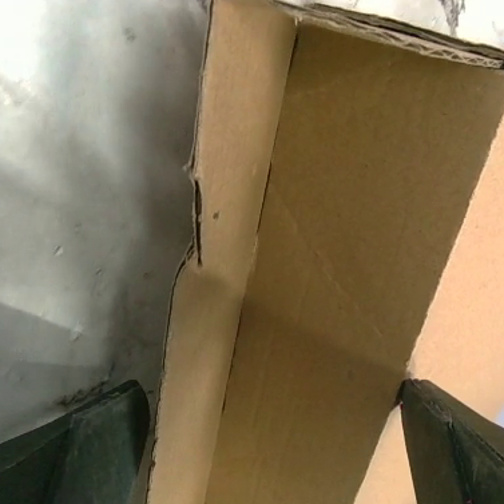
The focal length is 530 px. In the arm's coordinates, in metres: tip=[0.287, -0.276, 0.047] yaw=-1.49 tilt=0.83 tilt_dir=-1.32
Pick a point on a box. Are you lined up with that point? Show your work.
Box: at (404, 185)
Where the gripper would land if it went straight down: (220, 349)
Error right in the image ≈ 0.035 m
Error up in the image ≈ 0.054 m
Image right, in the arm's axes = (cos(yaw), sin(yaw)) = (cos(-1.49), sin(-1.49)) = (0.081, -0.997)
Image up, in the arm's axes = (-sin(yaw), cos(yaw)) = (0.997, 0.081)
Move = error right × image right + error up × image up = 0.035 × (0.081, -0.997) + 0.054 × (0.997, 0.081) = (0.057, -0.031) m
Target = tip + move = (0.287, -0.276) + (0.057, -0.031) = (0.344, -0.307) m
Length of the move = √(0.057² + (-0.031)²) = 0.065 m
Lined up (within 0.02 m)? 0.065 ≥ 0.02, so no
